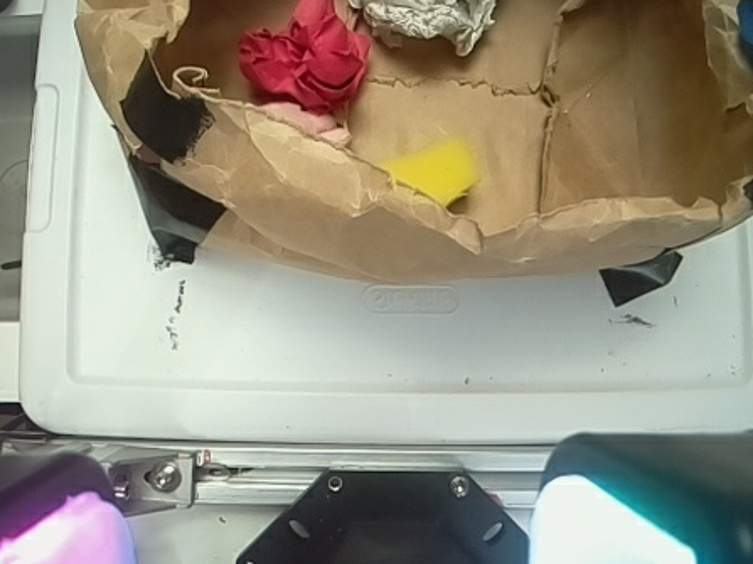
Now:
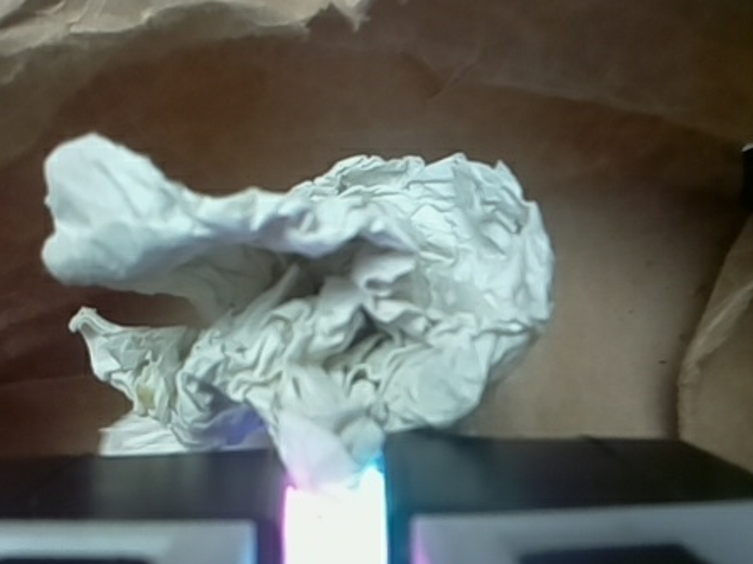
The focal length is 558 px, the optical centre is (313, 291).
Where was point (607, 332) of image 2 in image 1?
[532, 16]
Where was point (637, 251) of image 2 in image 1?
out of view
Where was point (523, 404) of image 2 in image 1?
[484, 36]
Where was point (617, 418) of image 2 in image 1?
[525, 52]
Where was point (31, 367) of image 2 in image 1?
out of view
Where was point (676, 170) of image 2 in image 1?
out of view
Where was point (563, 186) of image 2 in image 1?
out of view
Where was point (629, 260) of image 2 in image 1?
out of view
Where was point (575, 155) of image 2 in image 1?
out of view
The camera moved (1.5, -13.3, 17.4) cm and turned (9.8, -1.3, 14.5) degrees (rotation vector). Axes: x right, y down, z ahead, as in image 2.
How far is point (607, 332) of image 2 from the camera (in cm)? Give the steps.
In image 1: (532, 16)
Lens distortion: too large to triangulate
Estimated depth ≈ 13.9 cm
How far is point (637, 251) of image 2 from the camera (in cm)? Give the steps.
In image 1: out of view, so can't triangulate
Estimated depth ≈ 14.2 cm
